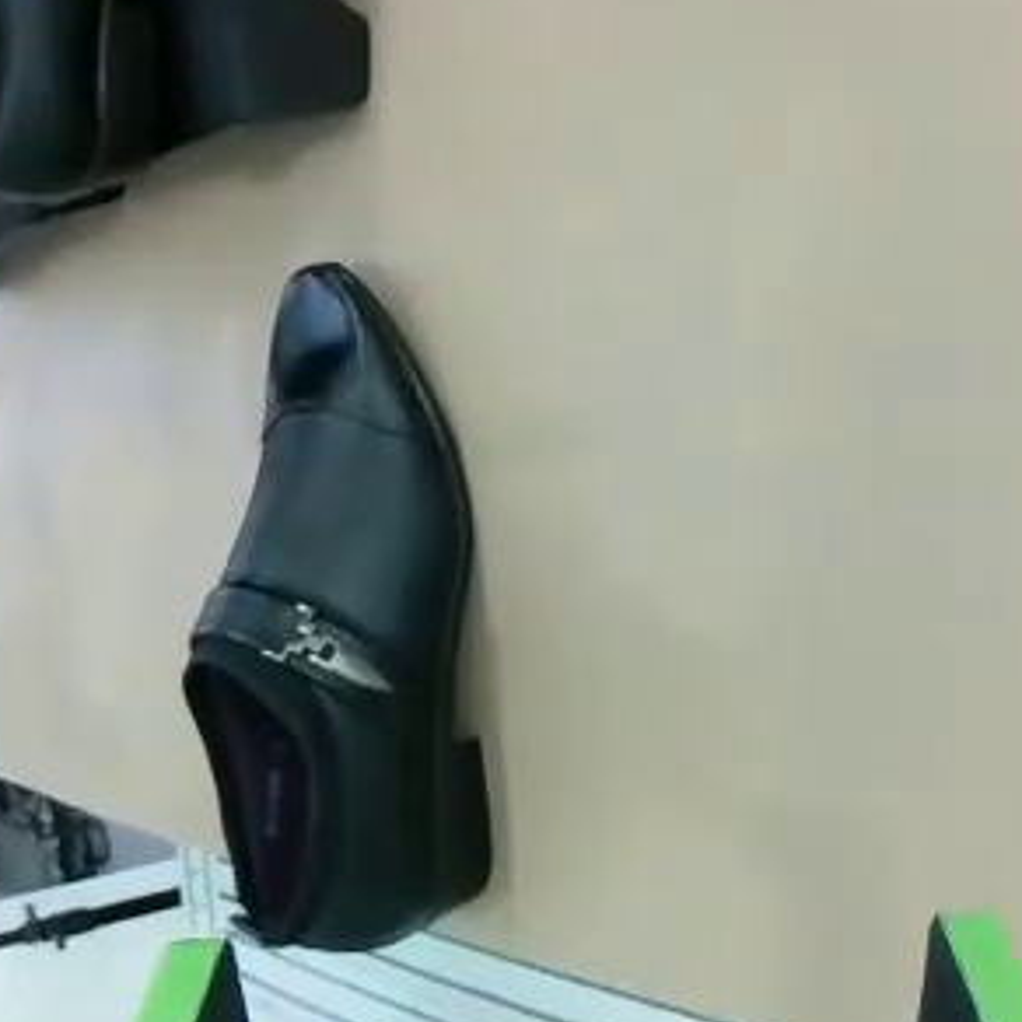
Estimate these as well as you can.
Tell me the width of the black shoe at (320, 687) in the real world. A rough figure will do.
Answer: 102 mm
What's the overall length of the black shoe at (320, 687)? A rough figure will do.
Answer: 271 mm
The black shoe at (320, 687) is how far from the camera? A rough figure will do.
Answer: 454 mm
